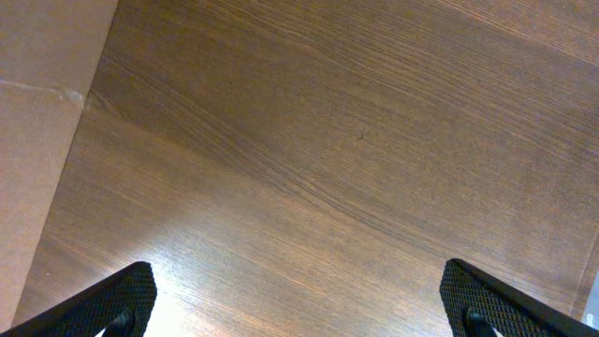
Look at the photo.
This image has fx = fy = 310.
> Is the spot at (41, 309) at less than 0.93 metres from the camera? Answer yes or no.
Yes.
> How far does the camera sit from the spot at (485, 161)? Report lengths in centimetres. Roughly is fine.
Close to 35 centimetres.
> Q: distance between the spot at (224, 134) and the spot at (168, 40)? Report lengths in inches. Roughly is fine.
Somewhere around 6 inches.
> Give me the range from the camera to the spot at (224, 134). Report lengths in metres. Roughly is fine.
Its depth is about 0.39 metres.
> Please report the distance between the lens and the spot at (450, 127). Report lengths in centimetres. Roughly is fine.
35 centimetres, roughly.
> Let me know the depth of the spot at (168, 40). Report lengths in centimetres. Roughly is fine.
The depth is 39 centimetres.
